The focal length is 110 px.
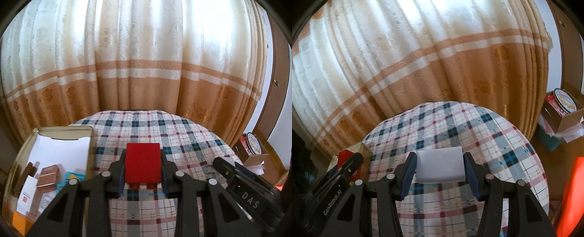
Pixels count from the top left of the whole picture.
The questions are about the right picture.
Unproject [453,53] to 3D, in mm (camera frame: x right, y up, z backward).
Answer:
(49, 250, -330)

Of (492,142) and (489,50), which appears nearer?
(492,142)

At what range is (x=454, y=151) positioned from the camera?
0.11 m

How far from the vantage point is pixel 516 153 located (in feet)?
0.47

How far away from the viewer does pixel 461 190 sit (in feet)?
0.48

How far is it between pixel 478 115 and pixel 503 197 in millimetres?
203

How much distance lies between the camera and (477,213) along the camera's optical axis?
110mm

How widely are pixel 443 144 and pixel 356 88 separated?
44.1 cm

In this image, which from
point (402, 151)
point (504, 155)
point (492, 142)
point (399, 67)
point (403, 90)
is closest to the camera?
point (504, 155)

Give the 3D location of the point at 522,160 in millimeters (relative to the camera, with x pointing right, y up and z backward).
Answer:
(129, -54, -132)

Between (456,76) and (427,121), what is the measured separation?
0.21m

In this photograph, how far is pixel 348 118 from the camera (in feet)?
1.41

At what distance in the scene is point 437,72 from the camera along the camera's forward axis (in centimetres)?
37.9

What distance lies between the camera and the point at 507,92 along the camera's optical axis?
1.678ft

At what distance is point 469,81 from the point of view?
458 mm

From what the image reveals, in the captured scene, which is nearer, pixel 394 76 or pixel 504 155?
pixel 504 155

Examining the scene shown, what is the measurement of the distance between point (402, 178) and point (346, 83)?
0.62 meters

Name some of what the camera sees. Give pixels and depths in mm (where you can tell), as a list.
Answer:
- round biscuit tin (564, 102)
- red brick (345, 157): 109 mm
- white rectangular block (441, 168): 105 mm
